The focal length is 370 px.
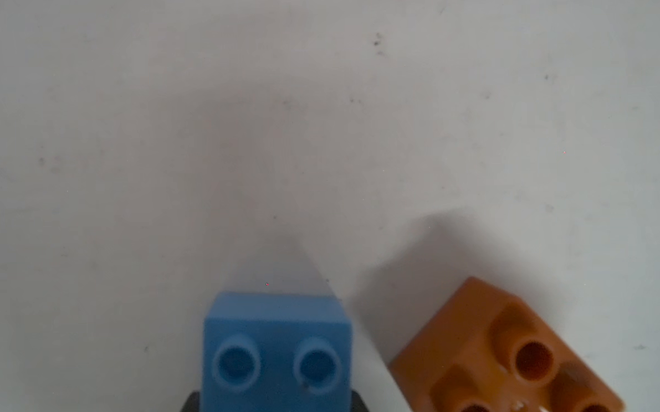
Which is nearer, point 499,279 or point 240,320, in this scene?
point 240,320

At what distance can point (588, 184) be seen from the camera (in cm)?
10.3

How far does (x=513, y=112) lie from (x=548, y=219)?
2.6 cm

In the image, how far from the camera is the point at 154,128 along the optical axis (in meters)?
0.091

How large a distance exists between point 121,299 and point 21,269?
1.11 inches

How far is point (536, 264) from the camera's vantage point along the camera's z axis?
103mm

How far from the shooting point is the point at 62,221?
0.089m

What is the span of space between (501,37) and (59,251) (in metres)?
0.125

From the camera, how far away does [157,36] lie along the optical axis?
9.1cm

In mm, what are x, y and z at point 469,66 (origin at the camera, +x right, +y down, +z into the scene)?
(34, -33, 100)

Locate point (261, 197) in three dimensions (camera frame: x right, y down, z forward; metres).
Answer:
(-0.018, -0.002, 0.095)

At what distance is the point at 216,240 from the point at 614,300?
0.328ft

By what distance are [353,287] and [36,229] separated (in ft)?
0.278

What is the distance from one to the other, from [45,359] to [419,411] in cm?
9.4

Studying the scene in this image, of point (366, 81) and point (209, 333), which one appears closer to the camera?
point (209, 333)

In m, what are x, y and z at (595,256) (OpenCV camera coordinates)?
(0.064, 0.012, 0.104)

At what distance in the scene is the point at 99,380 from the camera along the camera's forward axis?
0.092 m

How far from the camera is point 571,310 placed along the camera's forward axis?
4.11 inches

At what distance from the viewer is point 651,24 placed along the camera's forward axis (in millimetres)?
104

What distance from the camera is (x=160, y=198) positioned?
0.092m
